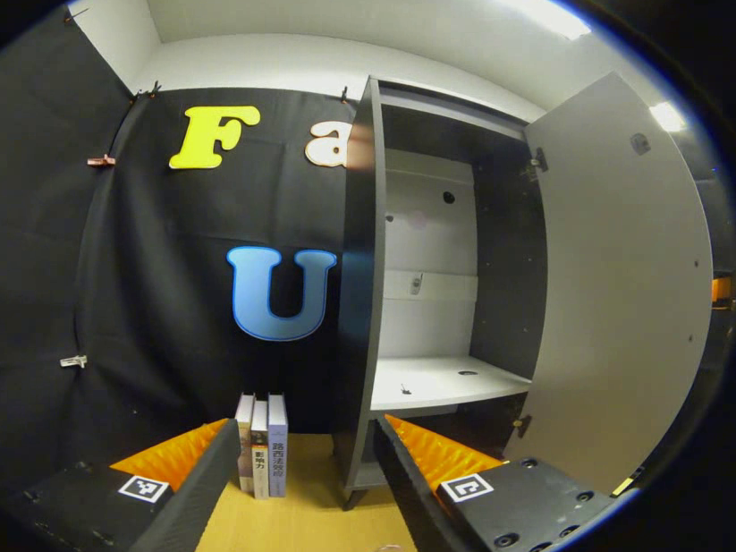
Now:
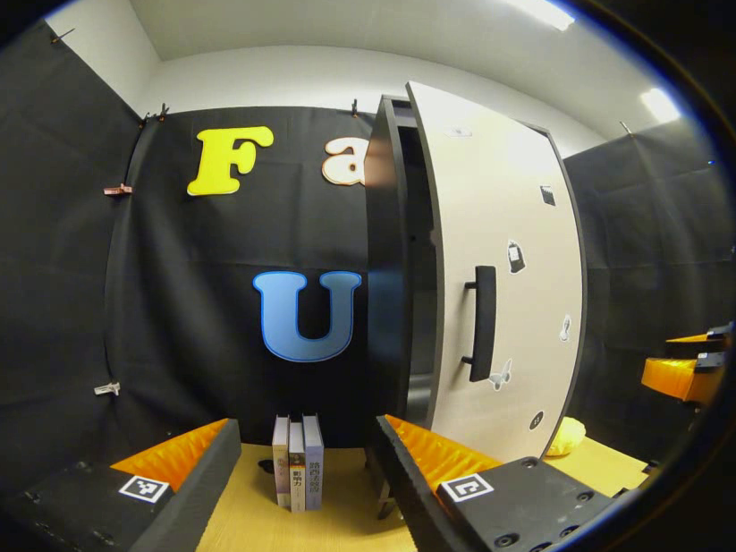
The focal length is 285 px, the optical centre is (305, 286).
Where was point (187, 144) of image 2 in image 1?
[174, 120]
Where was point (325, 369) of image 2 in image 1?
[293, 347]
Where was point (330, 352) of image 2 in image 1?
[301, 332]
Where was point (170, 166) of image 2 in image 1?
[156, 140]
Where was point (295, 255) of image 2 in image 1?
[271, 231]
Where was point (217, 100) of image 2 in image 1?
[210, 80]
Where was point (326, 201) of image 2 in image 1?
[307, 181]
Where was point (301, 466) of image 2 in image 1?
[264, 446]
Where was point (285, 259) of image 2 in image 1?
[261, 235]
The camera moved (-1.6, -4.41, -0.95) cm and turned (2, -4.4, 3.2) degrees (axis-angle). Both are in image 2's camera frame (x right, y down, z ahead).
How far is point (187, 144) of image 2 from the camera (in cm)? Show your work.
Match in image 1: (174, 120)
Lens distortion: too large to triangulate
Depth by eye: about 85.7 cm
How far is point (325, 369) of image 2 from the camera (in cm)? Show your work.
Match in image 1: (293, 347)
Lens distortion: too large to triangulate
Depth by eye: about 81.8 cm
